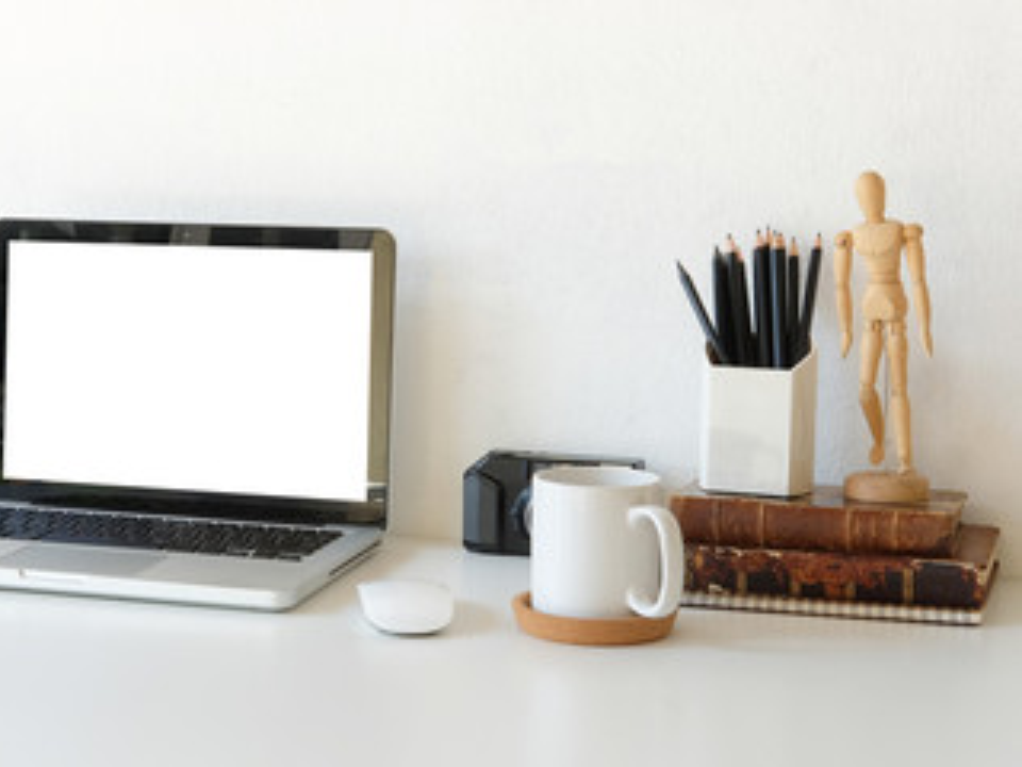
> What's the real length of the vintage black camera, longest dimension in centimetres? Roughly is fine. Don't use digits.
Thirteen centimetres.
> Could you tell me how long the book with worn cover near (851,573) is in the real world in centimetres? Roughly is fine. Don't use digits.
Twenty centimetres.
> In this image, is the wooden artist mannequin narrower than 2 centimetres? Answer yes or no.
No.
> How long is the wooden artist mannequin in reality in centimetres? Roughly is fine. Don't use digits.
Twenty-two centimetres.
